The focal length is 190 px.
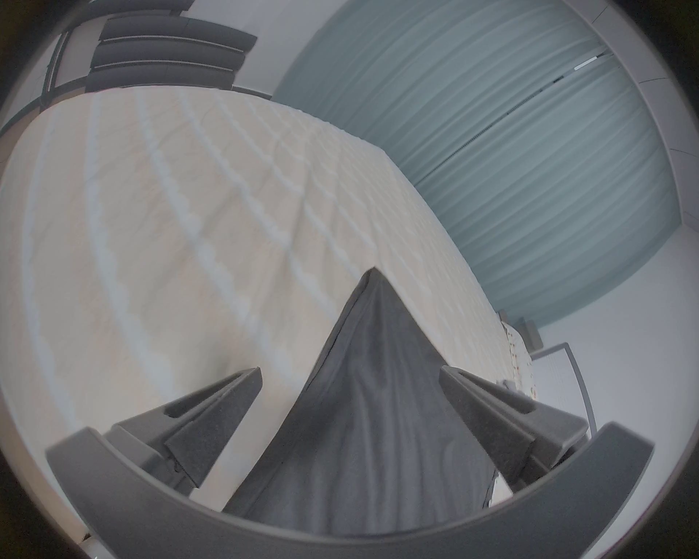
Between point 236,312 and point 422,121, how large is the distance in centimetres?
153.4

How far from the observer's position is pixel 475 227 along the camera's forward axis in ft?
3.944

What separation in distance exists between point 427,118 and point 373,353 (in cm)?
150.6

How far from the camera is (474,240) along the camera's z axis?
124.8 centimetres

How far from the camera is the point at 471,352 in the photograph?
0.424 metres

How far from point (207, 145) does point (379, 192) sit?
0.419 meters

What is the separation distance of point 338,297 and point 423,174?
1367mm

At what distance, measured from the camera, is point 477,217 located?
3.807 feet

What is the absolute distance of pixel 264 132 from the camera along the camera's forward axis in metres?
0.274

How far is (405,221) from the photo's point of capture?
0.510m

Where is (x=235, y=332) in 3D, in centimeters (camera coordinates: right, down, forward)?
(-8.3, 3.9, 12.5)

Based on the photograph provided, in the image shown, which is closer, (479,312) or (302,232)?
(302,232)

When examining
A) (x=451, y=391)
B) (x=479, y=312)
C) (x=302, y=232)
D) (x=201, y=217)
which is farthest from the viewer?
(x=479, y=312)

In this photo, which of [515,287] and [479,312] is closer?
[479,312]

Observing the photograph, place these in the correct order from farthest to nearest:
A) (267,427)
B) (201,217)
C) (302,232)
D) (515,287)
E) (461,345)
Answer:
1. (515,287)
2. (461,345)
3. (302,232)
4. (201,217)
5. (267,427)

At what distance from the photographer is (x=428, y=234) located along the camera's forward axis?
62.8 cm

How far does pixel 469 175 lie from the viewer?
41.34 inches

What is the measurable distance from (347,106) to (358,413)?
1795mm

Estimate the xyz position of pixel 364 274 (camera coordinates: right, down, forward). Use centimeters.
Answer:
(2.3, -0.8, 25.8)

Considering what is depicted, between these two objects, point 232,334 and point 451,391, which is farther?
point 232,334

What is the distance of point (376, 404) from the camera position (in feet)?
0.535

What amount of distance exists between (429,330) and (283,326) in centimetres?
26.1

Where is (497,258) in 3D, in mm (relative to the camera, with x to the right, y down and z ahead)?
(1164, -173, 1229)
